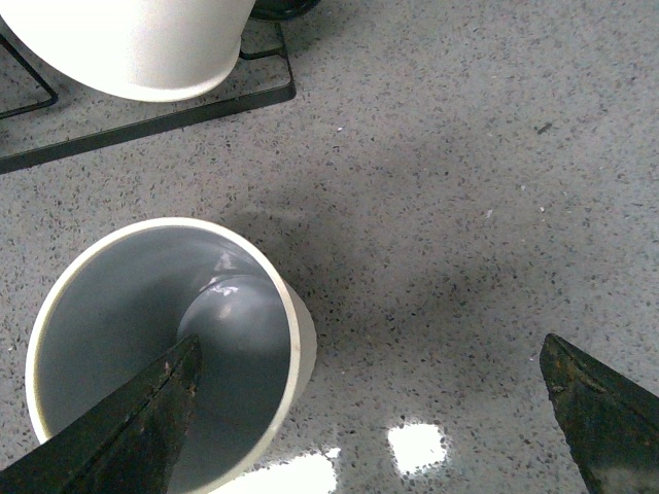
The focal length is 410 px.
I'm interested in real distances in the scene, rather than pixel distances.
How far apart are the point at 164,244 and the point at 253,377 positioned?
0.096 metres

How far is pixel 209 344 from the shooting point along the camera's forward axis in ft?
0.697

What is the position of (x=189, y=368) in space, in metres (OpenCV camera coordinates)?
(-0.032, 0.026, 0.092)

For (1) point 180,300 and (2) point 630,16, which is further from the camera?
(2) point 630,16

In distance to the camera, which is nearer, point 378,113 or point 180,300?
point 180,300

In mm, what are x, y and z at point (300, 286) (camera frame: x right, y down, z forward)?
(-16, 18, 217)

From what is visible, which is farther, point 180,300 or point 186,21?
point 180,300

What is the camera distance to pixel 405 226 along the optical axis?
222 mm

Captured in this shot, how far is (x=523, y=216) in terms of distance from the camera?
220 mm

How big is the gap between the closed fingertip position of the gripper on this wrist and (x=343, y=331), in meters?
0.113

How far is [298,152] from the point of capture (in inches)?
9.22

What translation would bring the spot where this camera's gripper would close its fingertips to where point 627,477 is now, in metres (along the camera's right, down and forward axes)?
(0.047, 0.019, -0.025)

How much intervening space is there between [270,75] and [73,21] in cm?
12.2

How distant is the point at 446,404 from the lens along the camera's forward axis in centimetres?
20.2

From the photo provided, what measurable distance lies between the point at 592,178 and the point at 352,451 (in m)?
0.193

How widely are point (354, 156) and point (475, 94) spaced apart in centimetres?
8.0

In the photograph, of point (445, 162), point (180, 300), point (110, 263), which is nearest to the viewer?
point (110, 263)

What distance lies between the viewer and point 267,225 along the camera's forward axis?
0.740 ft

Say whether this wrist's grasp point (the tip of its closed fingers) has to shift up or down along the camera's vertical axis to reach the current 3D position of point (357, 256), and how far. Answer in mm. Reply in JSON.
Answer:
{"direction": "up", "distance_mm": 20}

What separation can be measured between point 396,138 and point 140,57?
0.138 metres

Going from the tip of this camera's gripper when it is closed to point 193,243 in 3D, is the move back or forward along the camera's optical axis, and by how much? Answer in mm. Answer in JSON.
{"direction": "forward", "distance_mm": 46}

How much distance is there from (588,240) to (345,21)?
7.51 inches

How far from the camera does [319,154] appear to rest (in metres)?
0.233

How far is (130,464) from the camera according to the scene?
0.070 metres

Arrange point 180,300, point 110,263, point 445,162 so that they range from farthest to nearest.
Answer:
point 445,162
point 180,300
point 110,263

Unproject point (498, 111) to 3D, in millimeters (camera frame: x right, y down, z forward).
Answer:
(97, -81, 234)

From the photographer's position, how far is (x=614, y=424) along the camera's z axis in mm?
77
